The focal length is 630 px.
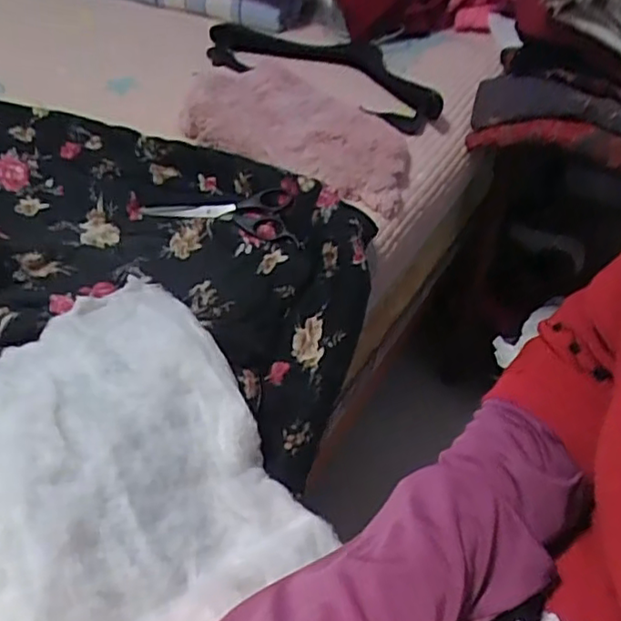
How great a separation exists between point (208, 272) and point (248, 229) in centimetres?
6.8

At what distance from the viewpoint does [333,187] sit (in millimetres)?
647

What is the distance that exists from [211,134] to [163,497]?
0.425m

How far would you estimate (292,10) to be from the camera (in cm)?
100.4

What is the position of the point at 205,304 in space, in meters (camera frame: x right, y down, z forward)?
(-0.085, -0.005, 0.507)

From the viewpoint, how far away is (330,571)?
29.3 cm

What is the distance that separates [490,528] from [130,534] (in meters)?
0.204

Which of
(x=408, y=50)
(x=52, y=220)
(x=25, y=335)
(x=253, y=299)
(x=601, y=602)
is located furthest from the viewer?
(x=408, y=50)

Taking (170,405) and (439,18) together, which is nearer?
(170,405)

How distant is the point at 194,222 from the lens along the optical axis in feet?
1.936

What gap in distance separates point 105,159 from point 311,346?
30.9 cm

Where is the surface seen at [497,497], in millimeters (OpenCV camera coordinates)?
(87, 87, 291)

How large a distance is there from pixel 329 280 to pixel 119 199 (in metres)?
0.223

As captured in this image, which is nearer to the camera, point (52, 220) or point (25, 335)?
point (25, 335)

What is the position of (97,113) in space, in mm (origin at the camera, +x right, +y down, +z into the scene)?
(-370, -343, 1094)

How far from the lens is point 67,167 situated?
24.98 inches

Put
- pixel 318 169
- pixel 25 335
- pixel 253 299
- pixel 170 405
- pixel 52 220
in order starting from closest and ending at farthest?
pixel 170 405
pixel 25 335
pixel 253 299
pixel 52 220
pixel 318 169

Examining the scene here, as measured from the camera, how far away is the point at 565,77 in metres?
0.732

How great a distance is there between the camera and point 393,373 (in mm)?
1078

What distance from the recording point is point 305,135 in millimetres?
716

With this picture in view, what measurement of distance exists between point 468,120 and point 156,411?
0.567 meters

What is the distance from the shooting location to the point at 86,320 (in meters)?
0.456

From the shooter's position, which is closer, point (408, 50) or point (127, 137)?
point (127, 137)
